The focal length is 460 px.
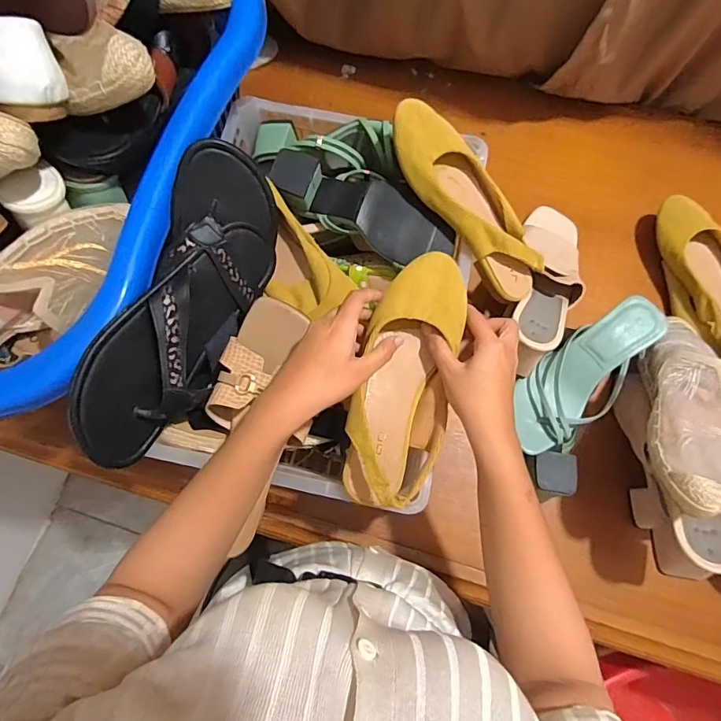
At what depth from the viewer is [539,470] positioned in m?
0.52

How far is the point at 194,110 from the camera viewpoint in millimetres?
472

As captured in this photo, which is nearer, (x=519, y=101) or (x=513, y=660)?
(x=513, y=660)

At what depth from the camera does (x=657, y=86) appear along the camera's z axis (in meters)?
0.70

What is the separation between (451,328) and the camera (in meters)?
0.42

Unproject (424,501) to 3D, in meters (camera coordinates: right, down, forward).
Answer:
(0.062, 0.136, 0.440)

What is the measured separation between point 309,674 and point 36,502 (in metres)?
1.36

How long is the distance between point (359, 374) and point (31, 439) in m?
0.49

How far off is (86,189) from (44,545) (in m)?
1.29

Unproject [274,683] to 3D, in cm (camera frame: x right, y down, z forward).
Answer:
(-4.2, 15.7, 22.2)

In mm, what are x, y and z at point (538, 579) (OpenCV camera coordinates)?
(138, 170, 355)

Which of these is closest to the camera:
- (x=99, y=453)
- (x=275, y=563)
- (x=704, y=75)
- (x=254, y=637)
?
(x=254, y=637)

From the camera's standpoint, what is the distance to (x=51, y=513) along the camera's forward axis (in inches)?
51.77

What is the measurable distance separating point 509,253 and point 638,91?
0.44 metres

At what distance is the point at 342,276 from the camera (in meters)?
0.52

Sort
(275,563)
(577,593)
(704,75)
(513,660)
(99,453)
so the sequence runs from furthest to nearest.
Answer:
(704,75) → (577,593) → (275,563) → (99,453) → (513,660)

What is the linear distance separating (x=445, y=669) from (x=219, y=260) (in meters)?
0.38

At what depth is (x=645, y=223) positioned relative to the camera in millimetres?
667

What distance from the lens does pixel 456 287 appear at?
1.401ft

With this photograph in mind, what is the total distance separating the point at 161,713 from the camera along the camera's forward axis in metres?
0.20

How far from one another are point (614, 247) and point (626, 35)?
0.27 meters

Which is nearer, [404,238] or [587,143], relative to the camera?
[404,238]

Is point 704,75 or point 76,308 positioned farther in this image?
point 704,75
